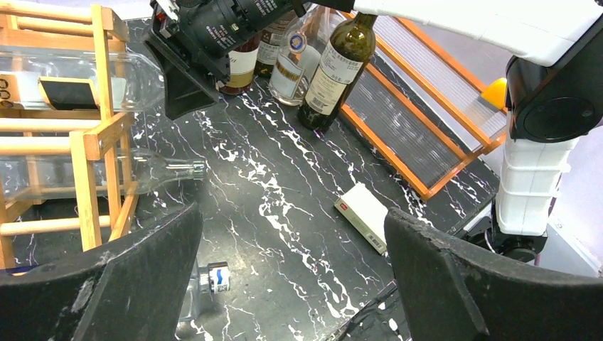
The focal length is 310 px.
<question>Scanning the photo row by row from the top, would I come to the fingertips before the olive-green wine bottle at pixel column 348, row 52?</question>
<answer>no</answer>
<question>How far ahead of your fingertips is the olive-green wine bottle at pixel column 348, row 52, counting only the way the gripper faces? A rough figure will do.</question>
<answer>36 cm</answer>
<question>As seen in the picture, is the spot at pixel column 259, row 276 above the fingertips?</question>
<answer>no</answer>
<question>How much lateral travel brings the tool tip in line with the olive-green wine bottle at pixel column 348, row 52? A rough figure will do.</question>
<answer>right: 8 cm</answer>
